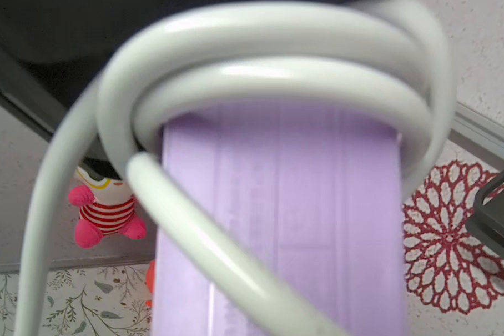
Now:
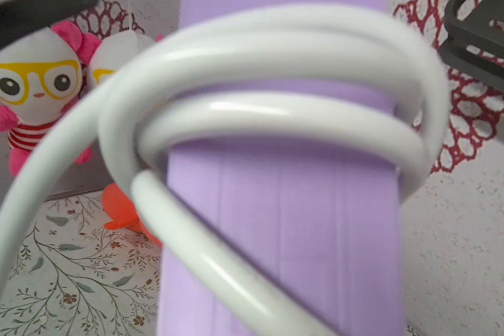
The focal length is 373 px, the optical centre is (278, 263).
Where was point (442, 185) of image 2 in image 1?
[457, 324]
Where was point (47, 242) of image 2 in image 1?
[91, 307]
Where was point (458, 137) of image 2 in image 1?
[476, 286]
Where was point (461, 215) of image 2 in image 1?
out of view
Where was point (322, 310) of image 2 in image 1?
moved
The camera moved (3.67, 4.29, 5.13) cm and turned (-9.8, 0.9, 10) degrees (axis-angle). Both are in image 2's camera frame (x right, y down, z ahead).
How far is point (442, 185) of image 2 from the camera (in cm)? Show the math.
Match in image 1: (457, 324)
Lens distortion: small, but non-square pixels can throw off triangulation
Depth ≈ 51.2 cm
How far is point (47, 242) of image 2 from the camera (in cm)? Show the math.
Match in image 1: (91, 307)
Lens distortion: small
Corrected for the turn = (91, 307) rotated by (9.8, -0.9, -10) degrees = (91, 276)
Parallax in x = 91 − 47 = 44 px
Pixels from centre = 91 − 278 = -187 px
Depth = (focal length × move right − pixels from centre × move ahead) / parallax = (373 × 3.67 − (-187) × 5.13) / 44 = (1368.91 − (-959.31)) / 44 = 2328.22 / 44 = 52.9 cm
